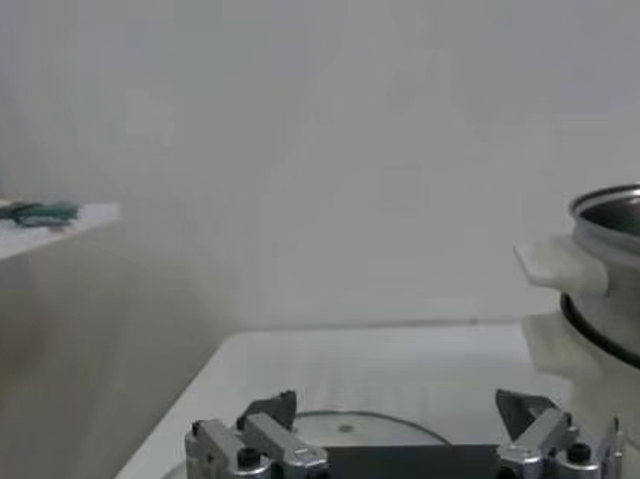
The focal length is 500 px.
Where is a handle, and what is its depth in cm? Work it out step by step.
Pixel: (560, 266)
Edge pixels: (521, 261), (604, 267)
Size in the image = √((604 - 521)² + (267 - 261)²) = 83 px
Physical size ≈ 5.2 cm
Depth = focal length · physical size / size in the image = 500 · 5.2 / 83 = 31.3 cm
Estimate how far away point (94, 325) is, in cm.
75.9
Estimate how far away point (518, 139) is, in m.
0.64
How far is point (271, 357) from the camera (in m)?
0.65
